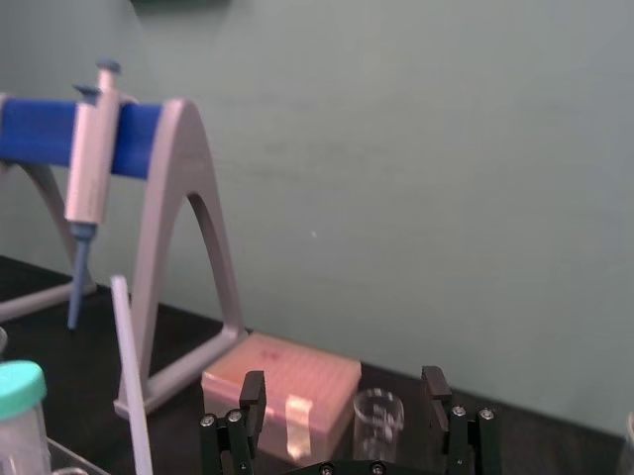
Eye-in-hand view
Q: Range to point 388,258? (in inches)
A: about 27.6 in
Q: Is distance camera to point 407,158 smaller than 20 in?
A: no
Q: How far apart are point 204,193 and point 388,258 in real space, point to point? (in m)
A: about 0.413 m
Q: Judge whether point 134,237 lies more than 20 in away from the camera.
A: yes
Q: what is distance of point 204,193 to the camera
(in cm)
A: about 36.7 cm
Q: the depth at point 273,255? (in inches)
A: about 31.4 in
